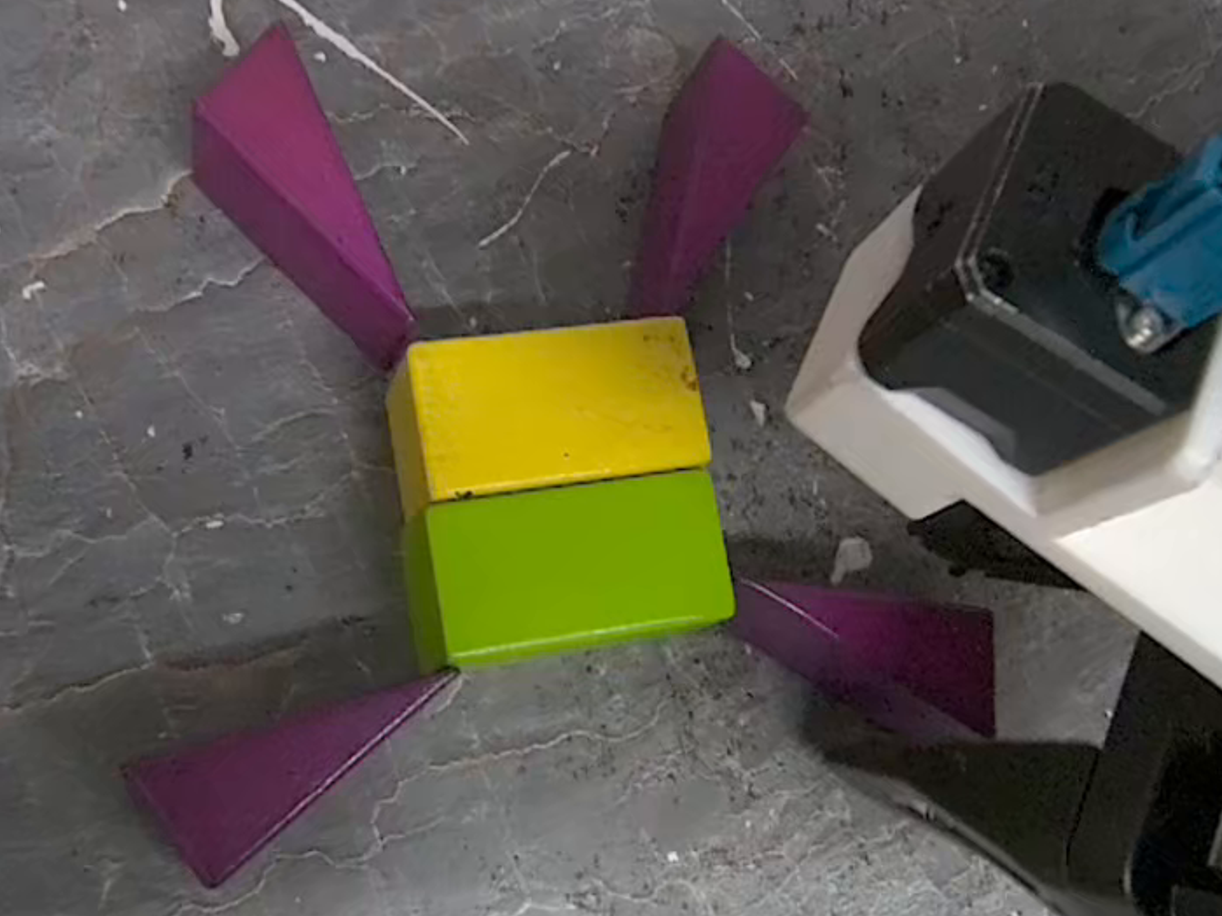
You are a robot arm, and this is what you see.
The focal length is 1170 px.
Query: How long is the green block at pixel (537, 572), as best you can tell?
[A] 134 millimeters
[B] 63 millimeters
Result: [B]
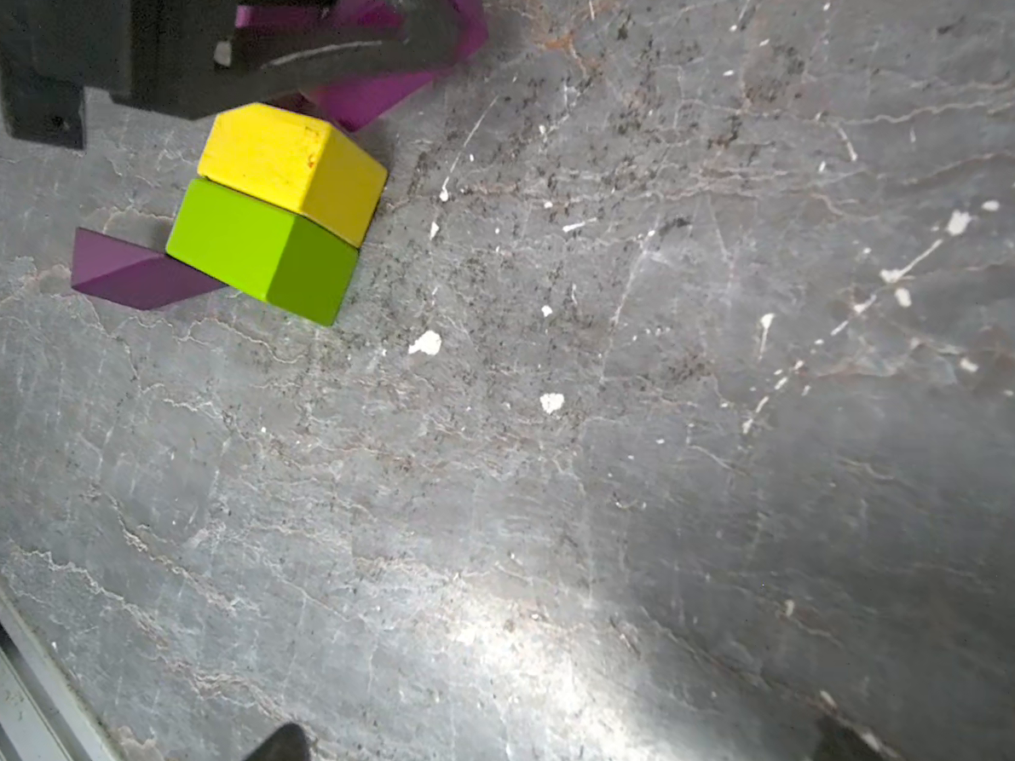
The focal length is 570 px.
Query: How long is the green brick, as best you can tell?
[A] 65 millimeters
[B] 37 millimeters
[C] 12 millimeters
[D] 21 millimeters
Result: [A]
